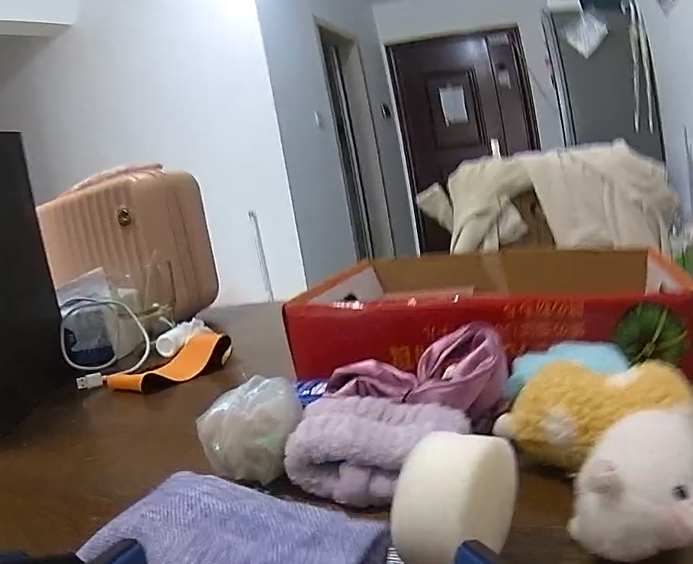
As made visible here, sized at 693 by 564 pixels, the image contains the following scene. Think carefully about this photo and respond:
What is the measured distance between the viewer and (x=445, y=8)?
4.466 meters

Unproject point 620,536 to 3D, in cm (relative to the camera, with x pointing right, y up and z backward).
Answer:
(11.2, -9.5, -19.1)

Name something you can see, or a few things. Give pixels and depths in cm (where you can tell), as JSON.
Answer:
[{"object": "red cardboard box", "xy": [491, 314]}, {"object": "round white sponge", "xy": [454, 501], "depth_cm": 19.6}]

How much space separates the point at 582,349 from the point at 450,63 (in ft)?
15.599

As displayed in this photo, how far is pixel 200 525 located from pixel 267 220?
9.675ft

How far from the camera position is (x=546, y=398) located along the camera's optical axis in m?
0.275

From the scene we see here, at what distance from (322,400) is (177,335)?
386 millimetres

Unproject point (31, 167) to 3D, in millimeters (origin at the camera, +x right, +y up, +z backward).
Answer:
(-2235, 950, -3638)

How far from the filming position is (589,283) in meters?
0.576

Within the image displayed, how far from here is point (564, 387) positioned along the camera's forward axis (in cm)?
27.2

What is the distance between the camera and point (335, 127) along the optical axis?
3775 millimetres

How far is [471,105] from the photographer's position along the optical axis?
15.272 feet

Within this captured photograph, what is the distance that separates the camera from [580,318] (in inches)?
14.88

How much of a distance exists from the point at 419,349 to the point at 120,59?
11.288ft

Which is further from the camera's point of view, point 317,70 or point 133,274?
point 317,70

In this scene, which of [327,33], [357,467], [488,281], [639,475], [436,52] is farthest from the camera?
[436,52]

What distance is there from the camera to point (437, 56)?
15.234 feet

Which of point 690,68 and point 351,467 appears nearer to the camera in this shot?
point 351,467
